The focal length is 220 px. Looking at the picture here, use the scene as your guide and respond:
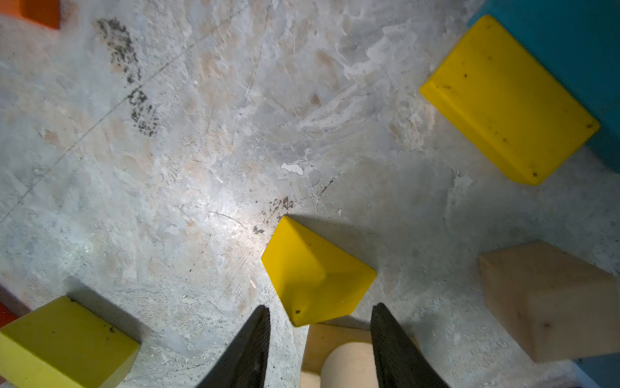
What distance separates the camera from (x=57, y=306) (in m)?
0.133

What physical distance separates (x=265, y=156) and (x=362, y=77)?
5.8 centimetres

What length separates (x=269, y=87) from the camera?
105 mm

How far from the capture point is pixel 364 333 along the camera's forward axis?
4.75 inches

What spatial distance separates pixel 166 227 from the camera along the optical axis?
0.407 feet

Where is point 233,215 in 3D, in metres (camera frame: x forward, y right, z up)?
(0.119, -0.044, -0.012)

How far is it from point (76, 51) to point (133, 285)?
122mm

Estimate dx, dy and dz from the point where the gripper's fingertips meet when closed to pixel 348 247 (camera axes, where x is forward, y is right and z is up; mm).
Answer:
(20, 18, 23)

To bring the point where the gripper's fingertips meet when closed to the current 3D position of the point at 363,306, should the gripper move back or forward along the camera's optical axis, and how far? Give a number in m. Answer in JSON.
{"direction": "forward", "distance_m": 0.026}

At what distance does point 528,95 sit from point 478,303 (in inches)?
3.70

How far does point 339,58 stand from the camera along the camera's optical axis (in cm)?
10.0

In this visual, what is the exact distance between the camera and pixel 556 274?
0.276 ft

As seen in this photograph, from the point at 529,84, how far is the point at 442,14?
0.043 metres

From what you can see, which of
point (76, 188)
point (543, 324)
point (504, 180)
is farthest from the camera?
point (76, 188)

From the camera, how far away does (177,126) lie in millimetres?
113

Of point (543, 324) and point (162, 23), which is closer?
point (543, 324)

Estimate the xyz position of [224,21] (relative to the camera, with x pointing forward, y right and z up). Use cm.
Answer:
(10.1, -4.2, 7.4)

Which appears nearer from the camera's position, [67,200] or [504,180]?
[504,180]

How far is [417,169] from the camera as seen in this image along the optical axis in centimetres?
10.5

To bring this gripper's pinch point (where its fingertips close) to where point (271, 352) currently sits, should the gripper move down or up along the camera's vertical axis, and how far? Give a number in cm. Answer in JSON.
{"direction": "down", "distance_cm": 4.0}

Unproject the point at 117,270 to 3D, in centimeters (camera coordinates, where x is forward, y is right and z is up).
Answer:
(13.3, -12.0, -4.4)

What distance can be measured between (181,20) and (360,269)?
14.1 cm

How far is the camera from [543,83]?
0.082 m

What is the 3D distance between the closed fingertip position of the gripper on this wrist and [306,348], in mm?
28

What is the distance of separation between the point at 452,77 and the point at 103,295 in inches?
8.65

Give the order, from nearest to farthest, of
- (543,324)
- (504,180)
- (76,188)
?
1. (543,324)
2. (504,180)
3. (76,188)
